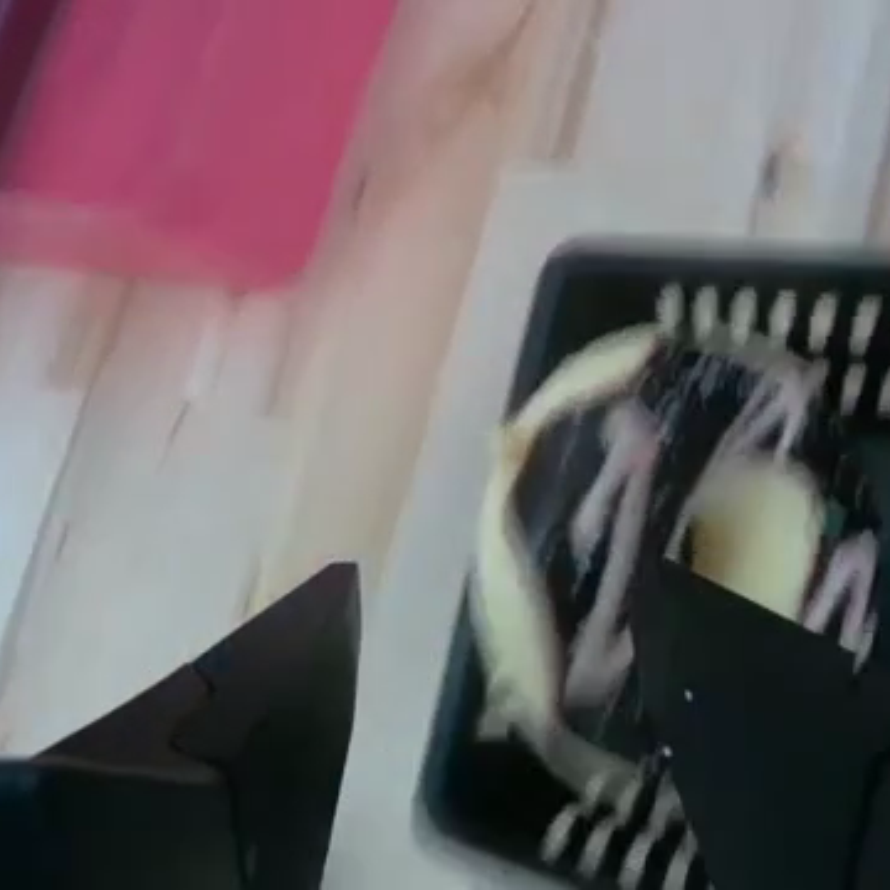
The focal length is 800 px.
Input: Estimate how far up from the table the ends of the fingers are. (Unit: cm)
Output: 8.6cm.
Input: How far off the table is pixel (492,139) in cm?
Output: 0.0cm.
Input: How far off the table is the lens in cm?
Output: 19.1cm.
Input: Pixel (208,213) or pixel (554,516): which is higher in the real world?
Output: Pixel (554,516).
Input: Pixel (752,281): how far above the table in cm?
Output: 5.1cm.
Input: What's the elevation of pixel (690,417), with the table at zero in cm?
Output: 5.9cm.
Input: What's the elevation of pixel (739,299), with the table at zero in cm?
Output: 4.7cm.
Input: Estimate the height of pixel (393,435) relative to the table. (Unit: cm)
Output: 0.0cm.
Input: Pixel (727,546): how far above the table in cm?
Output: 5.1cm.
